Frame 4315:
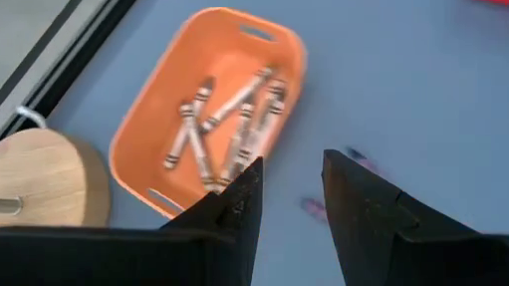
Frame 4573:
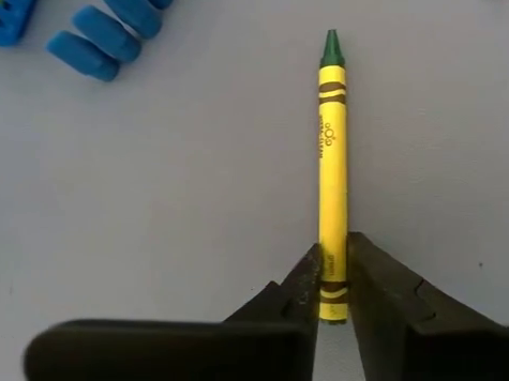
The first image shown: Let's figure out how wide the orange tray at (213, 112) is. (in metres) About 0.108 m across.
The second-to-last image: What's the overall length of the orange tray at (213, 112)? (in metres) It comes to about 0.156 m.
